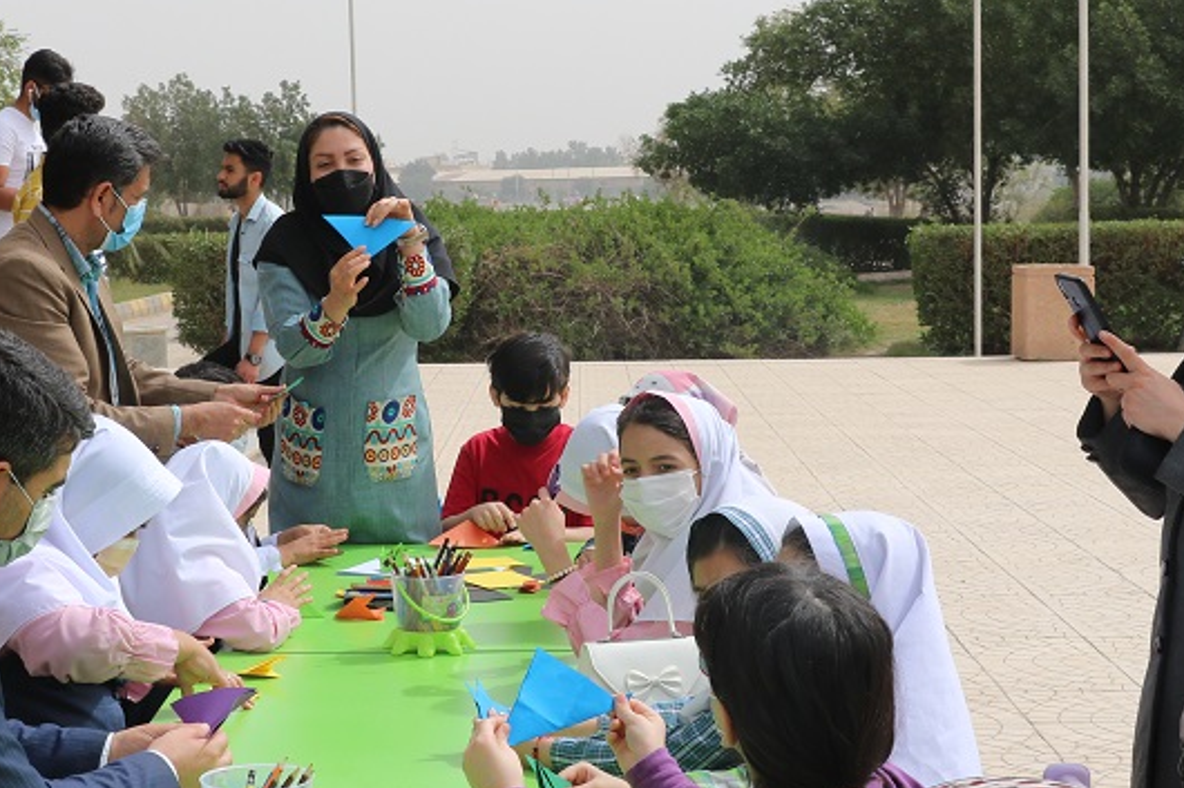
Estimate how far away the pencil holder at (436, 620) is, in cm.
360.7
